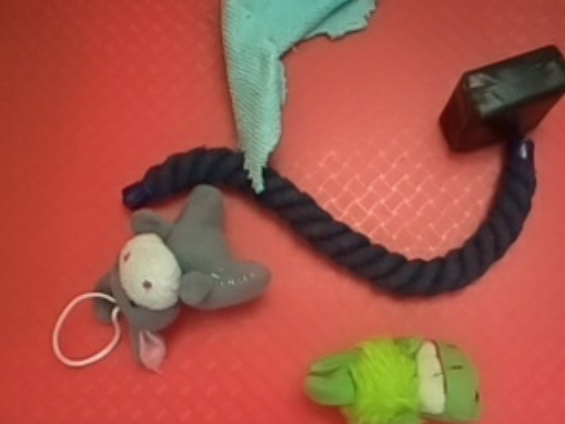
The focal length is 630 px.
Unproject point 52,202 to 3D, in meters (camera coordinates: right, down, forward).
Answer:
(-0.108, -0.005, 0.304)

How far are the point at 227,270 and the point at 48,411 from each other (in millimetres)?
108

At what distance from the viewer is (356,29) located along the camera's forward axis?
318 millimetres

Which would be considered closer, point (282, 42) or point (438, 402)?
point (438, 402)

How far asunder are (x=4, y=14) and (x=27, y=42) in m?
0.021

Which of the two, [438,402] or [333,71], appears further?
[333,71]

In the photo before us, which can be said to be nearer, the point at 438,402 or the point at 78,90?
the point at 438,402

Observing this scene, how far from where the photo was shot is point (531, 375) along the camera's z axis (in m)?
0.273

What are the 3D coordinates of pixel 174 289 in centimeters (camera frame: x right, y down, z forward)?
(-4.4, 3.1, 25.4)

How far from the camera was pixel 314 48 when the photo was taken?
319mm

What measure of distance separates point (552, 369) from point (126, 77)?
245mm

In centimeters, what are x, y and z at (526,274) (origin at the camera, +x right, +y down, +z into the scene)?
(11.4, 2.8, 28.5)

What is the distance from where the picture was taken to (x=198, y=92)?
31.2 cm

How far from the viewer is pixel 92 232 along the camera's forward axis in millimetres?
299

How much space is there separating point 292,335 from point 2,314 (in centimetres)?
13.4

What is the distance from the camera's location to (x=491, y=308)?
0.281m

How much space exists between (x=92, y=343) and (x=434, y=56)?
0.214 m

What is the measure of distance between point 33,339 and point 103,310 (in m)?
0.036

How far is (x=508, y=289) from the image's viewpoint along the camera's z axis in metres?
0.283

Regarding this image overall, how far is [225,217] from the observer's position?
0.296 meters

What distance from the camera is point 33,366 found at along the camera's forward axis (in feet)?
0.945
